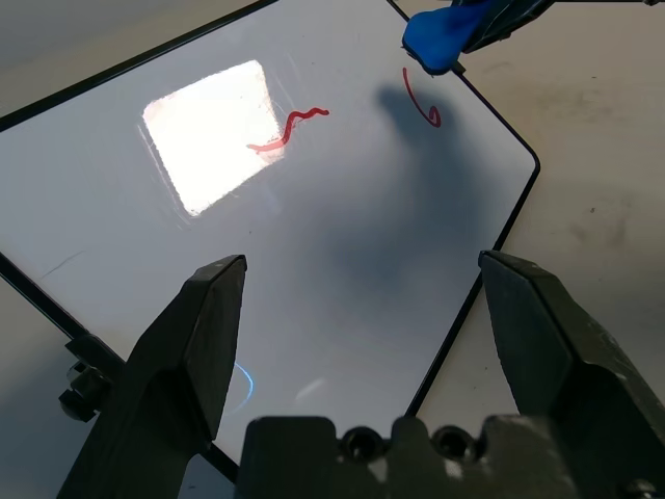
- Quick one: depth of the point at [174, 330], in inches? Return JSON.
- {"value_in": 3}
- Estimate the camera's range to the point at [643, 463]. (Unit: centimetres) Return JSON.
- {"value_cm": 7}
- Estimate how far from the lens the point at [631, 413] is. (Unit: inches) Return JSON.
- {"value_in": 3}
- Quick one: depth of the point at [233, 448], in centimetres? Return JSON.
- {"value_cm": 15}
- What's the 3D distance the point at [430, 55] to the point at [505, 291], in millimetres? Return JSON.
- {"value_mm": 188}
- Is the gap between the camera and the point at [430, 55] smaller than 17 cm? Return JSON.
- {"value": false}
